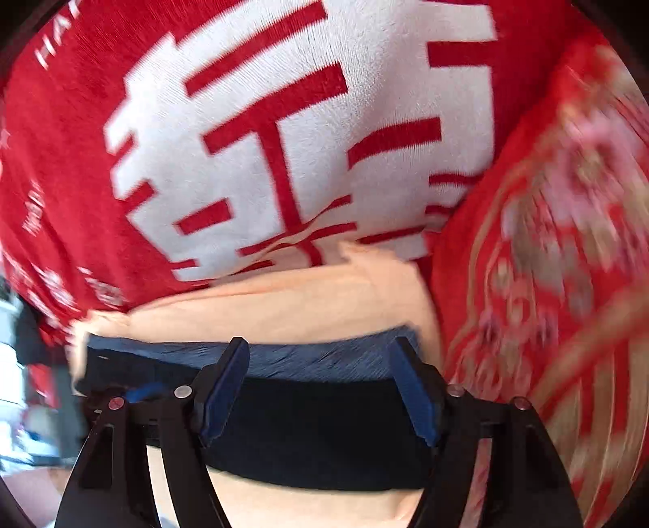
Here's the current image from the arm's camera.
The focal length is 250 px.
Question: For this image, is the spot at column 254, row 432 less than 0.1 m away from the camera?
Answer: nope

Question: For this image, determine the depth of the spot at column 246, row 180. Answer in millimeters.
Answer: The spot at column 246, row 180 sits about 183 mm away.

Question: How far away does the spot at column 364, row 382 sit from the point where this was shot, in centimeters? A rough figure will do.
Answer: The spot at column 364, row 382 sits about 22 cm away.

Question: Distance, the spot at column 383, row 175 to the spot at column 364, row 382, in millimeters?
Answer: Close to 183 mm.

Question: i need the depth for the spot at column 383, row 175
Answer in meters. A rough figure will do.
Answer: It's roughly 0.18 m from the lens.

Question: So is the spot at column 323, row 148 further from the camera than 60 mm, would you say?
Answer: yep

